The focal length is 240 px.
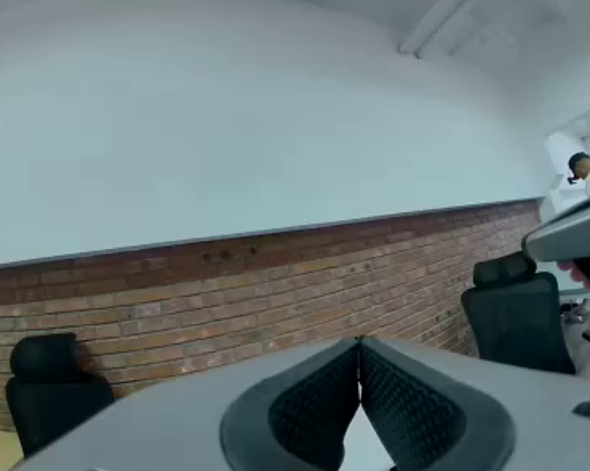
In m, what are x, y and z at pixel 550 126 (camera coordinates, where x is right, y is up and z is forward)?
(2.818, 1.273, 1.592)

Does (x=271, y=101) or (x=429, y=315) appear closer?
(x=271, y=101)

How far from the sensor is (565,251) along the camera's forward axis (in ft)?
0.32

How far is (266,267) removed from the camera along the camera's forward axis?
1.03m

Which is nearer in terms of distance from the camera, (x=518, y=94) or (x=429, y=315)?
(x=429, y=315)

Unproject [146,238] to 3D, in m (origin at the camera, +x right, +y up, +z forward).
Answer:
(-0.512, -0.013, 0.808)

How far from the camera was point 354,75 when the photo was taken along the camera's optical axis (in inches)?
48.25

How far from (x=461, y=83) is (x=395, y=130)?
1284 millimetres

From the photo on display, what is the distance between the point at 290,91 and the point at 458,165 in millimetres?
1161

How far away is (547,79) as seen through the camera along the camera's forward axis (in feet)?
4.79

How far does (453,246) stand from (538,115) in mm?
2338

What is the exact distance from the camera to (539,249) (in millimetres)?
116

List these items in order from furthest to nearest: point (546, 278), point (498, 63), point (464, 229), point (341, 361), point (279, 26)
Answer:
1. point (498, 63)
2. point (464, 229)
3. point (279, 26)
4. point (546, 278)
5. point (341, 361)

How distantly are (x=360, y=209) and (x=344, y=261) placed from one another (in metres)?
0.26

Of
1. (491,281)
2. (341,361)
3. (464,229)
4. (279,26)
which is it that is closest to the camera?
(341,361)

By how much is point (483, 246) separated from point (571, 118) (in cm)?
209.3

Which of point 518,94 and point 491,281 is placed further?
point 518,94

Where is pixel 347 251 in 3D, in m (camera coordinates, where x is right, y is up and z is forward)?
(0.248, -0.078, 1.130)

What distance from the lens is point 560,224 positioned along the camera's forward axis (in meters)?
0.10

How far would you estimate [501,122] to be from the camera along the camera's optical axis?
67.96 inches

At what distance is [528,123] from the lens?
5.984ft

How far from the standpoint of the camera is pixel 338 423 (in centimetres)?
8.8

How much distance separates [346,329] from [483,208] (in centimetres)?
147.5
